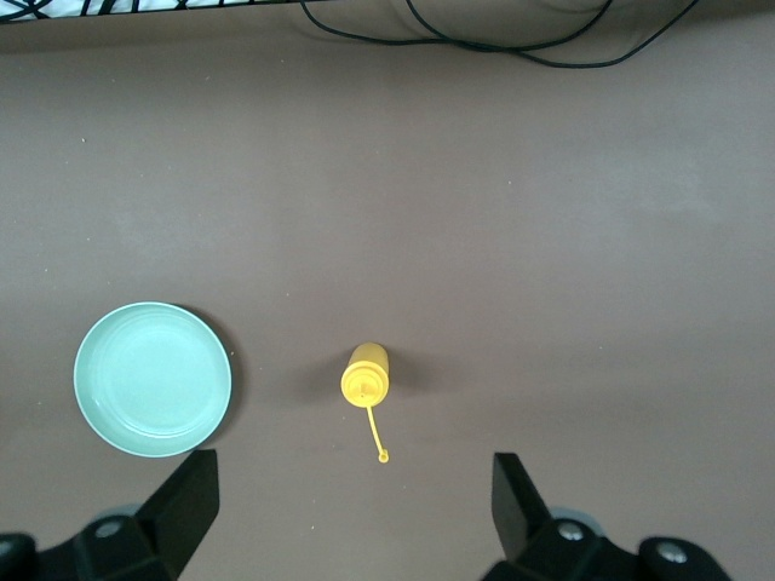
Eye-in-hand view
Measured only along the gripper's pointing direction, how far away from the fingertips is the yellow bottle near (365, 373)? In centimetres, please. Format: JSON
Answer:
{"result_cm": 29.2}
